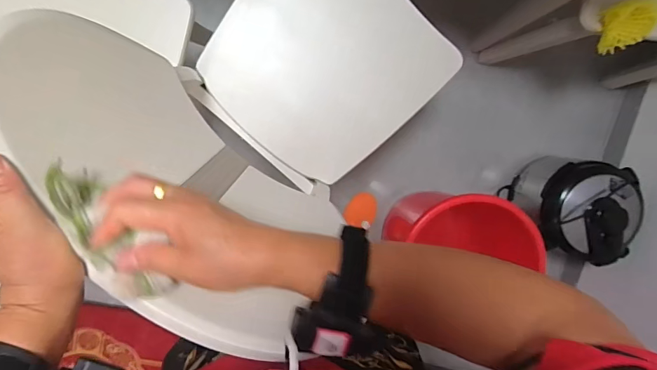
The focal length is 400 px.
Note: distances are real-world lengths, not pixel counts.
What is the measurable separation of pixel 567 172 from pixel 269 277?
99.3cm

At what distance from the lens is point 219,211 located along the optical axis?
296 millimetres

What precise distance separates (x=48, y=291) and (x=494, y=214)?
93.5 centimetres

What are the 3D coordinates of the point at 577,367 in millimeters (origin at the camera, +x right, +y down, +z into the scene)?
(132, 97, 215)

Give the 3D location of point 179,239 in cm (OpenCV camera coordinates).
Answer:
(-10.7, 3.8, 28.7)

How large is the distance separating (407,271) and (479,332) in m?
0.058

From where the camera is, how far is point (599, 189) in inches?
39.27

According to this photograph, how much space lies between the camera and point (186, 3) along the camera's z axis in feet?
2.288

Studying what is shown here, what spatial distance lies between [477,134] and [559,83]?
26.7cm

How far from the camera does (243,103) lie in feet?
2.452

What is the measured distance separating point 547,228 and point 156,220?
1076 mm

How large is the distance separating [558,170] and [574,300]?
0.912 meters

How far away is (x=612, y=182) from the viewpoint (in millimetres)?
1011

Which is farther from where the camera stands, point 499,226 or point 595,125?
point 595,125

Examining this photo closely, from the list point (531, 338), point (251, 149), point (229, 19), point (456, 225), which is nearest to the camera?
point (531, 338)

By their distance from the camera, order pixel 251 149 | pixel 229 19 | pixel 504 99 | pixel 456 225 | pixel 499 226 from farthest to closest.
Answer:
pixel 504 99 > pixel 456 225 > pixel 499 226 > pixel 251 149 > pixel 229 19

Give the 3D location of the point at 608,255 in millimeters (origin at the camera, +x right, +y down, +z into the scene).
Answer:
(716, 181, 1032)

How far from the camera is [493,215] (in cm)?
99.9

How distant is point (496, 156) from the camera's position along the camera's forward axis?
1316 mm

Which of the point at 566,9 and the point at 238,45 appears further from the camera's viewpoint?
the point at 566,9

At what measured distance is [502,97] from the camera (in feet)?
4.041

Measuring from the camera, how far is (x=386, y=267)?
28.6cm

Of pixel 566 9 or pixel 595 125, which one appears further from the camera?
pixel 595 125
